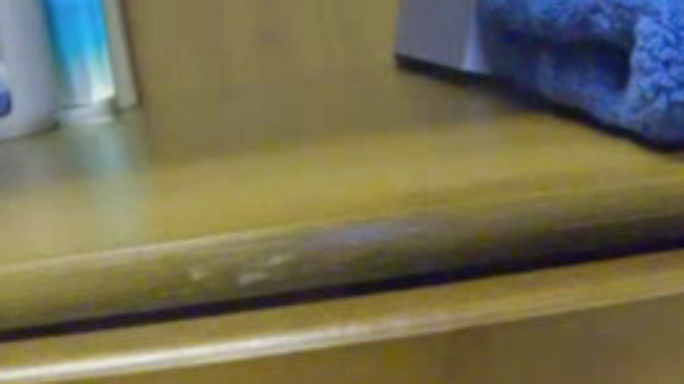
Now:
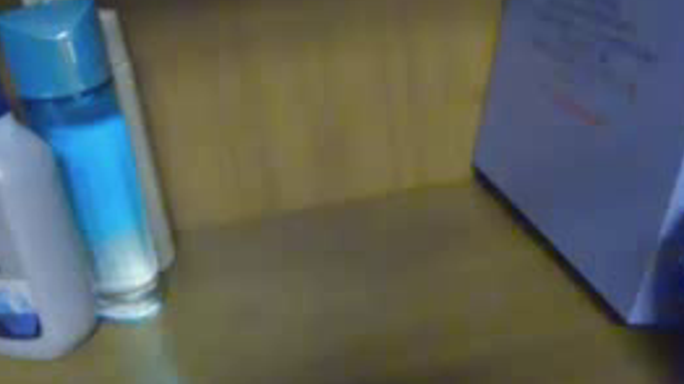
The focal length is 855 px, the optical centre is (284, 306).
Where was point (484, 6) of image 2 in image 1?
out of view
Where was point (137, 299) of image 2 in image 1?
[95, 110]
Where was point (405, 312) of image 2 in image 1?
[295, 97]
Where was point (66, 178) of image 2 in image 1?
[48, 10]
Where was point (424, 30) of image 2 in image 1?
out of view
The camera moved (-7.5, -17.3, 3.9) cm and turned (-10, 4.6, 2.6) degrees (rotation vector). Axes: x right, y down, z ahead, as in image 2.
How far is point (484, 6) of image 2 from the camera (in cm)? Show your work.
In image 1: out of view, so can't triangulate
Depth ≈ 36.0 cm
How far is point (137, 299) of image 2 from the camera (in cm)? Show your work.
In image 1: (95, 110)
Lens distortion: too large to triangulate
Depth ≈ 33.3 cm
